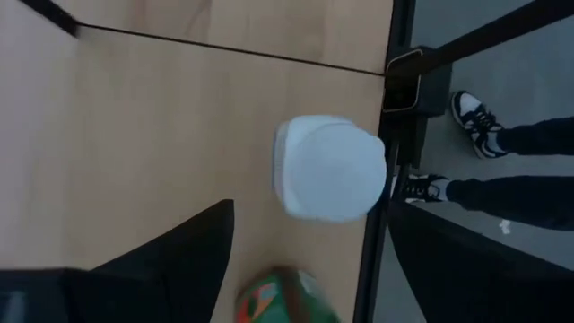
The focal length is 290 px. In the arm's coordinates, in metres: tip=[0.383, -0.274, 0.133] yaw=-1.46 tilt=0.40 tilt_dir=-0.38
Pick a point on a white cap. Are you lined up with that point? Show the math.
White cap: at (330, 168)
Spot straight below the gripper: (310, 212)
Offset right in the picture ~ 0.007 m
Offset up in the picture ~ 0.017 m
Picture right, in the arm's axes = (cos(yaw), sin(yaw)) = (cos(-1.46), sin(-1.46)) = (0.111, -0.994)
Picture up, in the arm's axes = (-sin(yaw), cos(yaw)) = (0.994, 0.111)
Move = offset right * picture right + offset up * picture up = 0.007 * (0.111, -0.994) + 0.017 * (0.994, 0.111) = (0.018, -0.005) m
New position = tip + move = (0.383, -0.274) + (0.018, -0.005) = (0.401, -0.279) m
Distance to move = sqrt(0.018**2 + (-0.005)**2) = 0.019 m
Lined up (within 0.02 m)? 0.019 < 0.02, so yes
